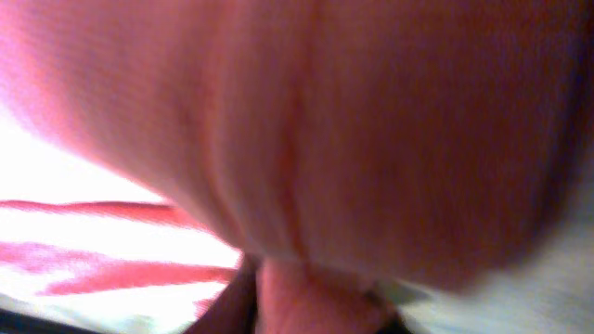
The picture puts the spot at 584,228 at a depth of 0.063 meters.
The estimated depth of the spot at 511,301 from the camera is 0.088 meters.
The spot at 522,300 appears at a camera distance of 0.087 meters.
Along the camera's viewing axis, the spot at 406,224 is 0.073 meters out.
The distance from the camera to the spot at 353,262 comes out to 0.087 meters.
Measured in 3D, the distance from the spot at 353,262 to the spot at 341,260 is 0.004 meters.
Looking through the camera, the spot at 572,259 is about 0.070 meters away.
